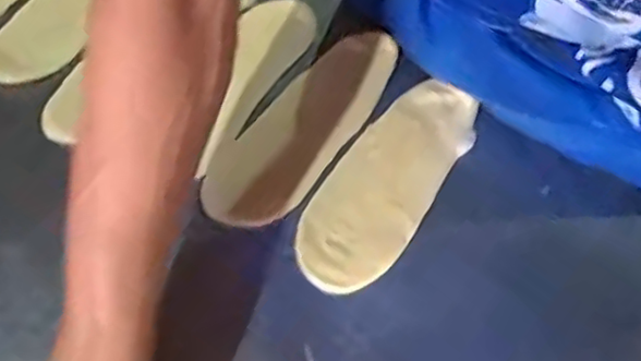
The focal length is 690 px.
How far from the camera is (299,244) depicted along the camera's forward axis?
480 mm

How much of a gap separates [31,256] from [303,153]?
0.20 m

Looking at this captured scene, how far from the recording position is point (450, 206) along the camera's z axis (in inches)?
19.95

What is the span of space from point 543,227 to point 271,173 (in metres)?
0.20

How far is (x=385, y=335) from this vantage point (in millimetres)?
472

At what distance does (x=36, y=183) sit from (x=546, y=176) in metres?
0.38

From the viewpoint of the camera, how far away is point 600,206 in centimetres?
51.6

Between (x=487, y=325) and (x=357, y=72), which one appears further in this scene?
(x=357, y=72)

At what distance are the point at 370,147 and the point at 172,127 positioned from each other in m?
0.20

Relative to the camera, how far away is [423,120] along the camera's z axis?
0.54 metres

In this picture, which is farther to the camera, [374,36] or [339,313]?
[374,36]

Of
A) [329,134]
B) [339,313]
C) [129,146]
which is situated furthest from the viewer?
[329,134]

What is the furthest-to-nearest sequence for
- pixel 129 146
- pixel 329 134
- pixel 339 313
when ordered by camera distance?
pixel 329 134 → pixel 339 313 → pixel 129 146

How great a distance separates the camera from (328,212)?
49.1 cm

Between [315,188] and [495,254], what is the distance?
0.459 ft

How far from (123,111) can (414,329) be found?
0.25m

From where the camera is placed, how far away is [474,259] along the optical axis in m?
0.50

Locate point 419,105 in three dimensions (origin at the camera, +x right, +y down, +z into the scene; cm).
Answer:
(7.8, -5.9, 54.2)

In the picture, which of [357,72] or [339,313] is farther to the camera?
[357,72]

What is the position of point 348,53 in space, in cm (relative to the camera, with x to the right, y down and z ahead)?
(2.3, -10.3, 55.9)

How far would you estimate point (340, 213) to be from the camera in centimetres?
49.0

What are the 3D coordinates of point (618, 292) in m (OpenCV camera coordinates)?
(0.213, 0.080, 0.493)

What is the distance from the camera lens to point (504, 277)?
19.64 inches
